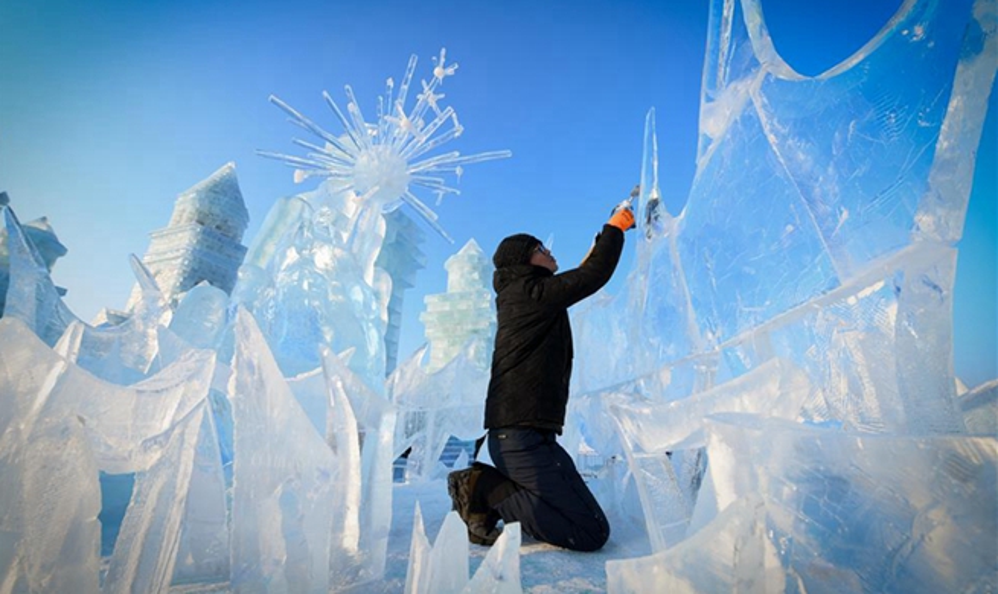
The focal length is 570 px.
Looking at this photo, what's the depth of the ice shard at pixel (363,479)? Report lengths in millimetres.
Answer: 2022 millimetres
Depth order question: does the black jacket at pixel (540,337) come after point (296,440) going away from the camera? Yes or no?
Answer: yes
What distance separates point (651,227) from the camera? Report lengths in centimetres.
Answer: 335.4 centimetres
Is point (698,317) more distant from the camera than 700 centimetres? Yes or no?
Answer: no
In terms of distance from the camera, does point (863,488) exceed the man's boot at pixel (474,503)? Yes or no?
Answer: no
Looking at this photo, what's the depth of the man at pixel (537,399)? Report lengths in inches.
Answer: 94.9 inches
